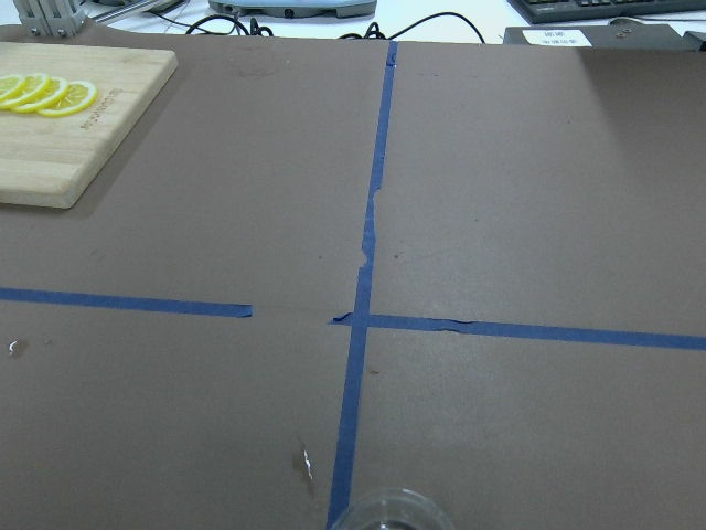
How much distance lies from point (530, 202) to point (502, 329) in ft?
0.423

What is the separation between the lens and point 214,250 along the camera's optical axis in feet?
1.221

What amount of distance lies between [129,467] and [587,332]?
27.7 centimetres

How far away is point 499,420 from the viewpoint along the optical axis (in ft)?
0.928

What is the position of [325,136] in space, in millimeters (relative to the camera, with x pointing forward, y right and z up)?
(468, -26, 116)

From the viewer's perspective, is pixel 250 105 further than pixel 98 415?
Yes

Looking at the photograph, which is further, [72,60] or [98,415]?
[72,60]

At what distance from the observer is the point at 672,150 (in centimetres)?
44.9

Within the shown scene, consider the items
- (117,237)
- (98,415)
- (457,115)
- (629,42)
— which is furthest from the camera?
(629,42)

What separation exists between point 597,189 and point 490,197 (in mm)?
89

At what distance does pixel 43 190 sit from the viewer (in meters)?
0.394

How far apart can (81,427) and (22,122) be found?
31.4 cm

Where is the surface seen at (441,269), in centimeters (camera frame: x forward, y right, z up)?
(35.7, 6.1, -0.5)

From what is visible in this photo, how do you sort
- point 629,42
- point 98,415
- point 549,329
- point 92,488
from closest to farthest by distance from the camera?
point 92,488
point 98,415
point 549,329
point 629,42

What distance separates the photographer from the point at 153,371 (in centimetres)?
30.5

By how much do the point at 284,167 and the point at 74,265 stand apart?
0.178 metres

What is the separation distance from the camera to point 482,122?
481 mm

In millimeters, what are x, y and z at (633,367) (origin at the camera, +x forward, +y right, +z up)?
(304, 167, -62)

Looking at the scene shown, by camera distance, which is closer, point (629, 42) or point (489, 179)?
point (489, 179)

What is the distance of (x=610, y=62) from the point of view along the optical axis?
1.822ft

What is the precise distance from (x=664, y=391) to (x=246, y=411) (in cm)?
24.0

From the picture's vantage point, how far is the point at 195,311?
334 millimetres

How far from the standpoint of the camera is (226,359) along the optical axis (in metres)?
0.310
